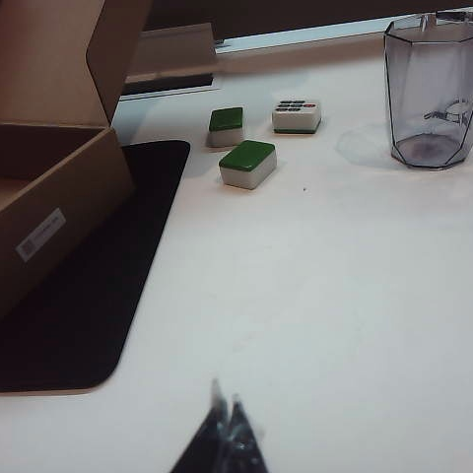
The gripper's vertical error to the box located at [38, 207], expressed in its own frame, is 6 cm down.
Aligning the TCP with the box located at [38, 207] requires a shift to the left.
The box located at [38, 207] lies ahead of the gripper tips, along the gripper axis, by 19 cm.
